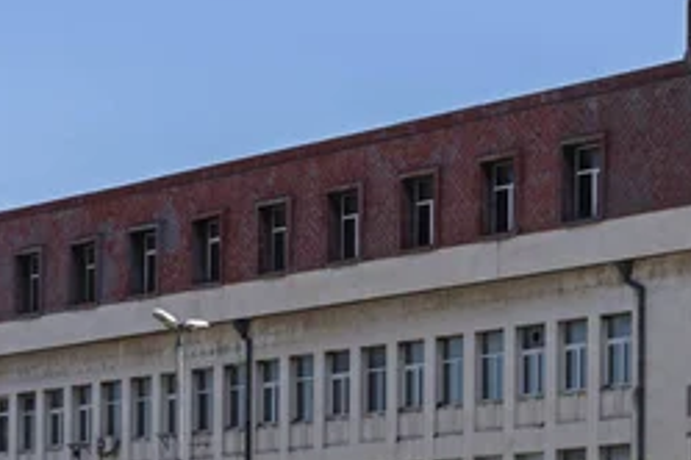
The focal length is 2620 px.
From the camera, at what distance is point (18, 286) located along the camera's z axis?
75742 millimetres

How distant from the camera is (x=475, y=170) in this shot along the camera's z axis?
61.6m

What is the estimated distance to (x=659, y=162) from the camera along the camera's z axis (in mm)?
57188

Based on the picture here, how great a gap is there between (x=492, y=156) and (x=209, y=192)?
1058 cm

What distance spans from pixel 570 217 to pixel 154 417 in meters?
16.6

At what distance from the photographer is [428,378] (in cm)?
6335

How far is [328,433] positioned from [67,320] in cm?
1055

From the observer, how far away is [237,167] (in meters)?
68.3

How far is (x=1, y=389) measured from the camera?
76.5 meters

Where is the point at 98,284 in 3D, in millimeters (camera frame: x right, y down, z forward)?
(-6829, 1498, 72654)

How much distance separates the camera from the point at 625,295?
58307 millimetres

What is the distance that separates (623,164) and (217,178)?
1441 cm

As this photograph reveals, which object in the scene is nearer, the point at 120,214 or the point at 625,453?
the point at 625,453

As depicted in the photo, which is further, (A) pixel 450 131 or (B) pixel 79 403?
(B) pixel 79 403

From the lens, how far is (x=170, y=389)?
7093cm

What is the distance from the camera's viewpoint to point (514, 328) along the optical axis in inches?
2409

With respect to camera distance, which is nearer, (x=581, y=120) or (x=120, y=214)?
(x=581, y=120)

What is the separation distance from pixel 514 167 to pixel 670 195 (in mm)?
5146

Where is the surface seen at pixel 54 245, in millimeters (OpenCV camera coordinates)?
(-8230, 434, 74284)

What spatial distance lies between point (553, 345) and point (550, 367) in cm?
51

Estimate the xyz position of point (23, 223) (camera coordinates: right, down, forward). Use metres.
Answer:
(-9.25, -0.20, 75.58)
